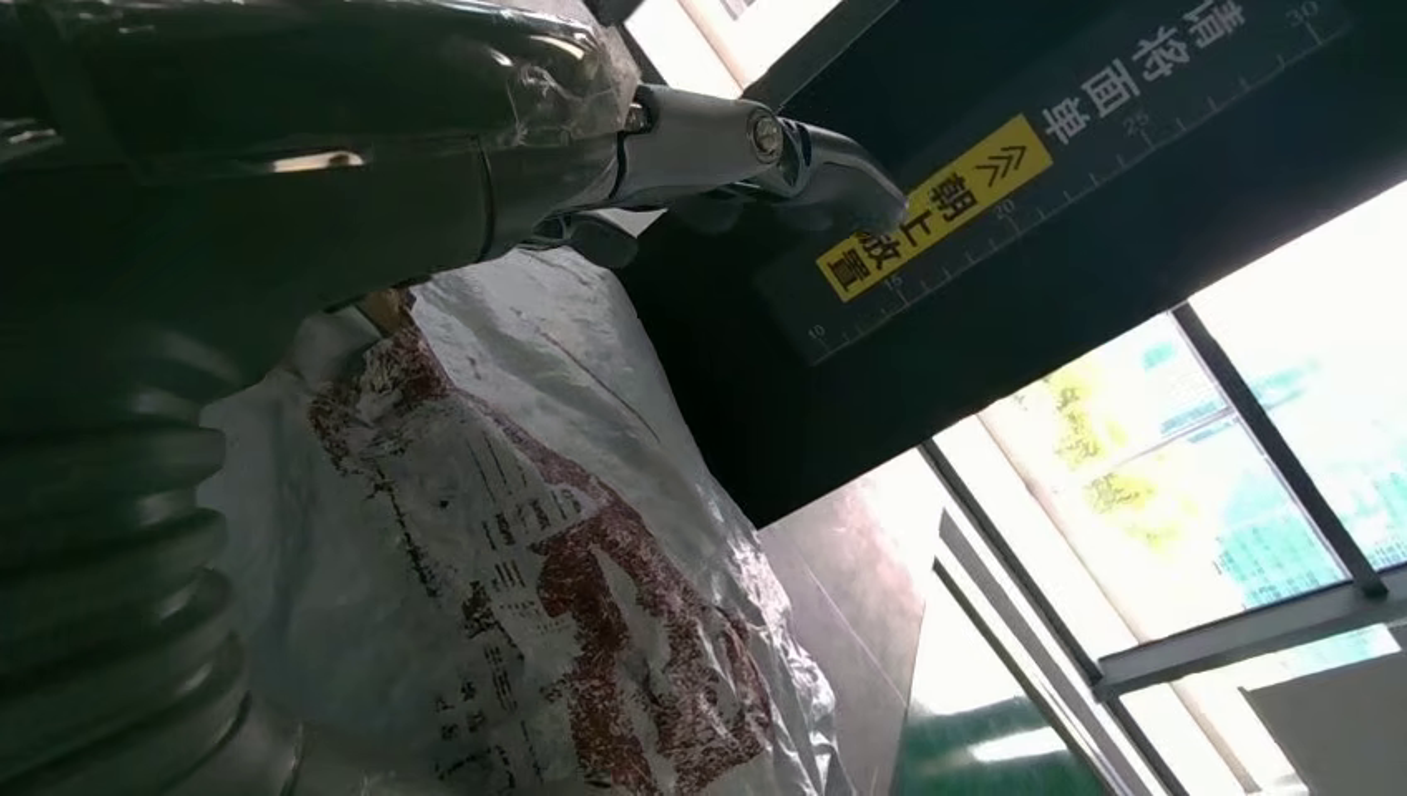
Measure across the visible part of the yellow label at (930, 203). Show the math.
Physical size ≈ 1.9 cm
Endpoints: (918, 186), (950, 232)
Size in pixels = √((950 - 918)² + (232 - 186)²) = 56 px
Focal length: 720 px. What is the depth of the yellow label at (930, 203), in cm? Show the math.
Depth = focal length · physical size / size in pixels = 720 · 1.9 / 56 = 24.4 cm
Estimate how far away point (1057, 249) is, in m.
0.233
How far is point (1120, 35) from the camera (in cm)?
21.0
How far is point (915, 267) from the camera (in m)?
0.252
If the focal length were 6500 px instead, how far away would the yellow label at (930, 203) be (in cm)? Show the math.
Depth = focal length · physical size / size in pixels = 6500 · 1.9 / 56 = 220.5 cm
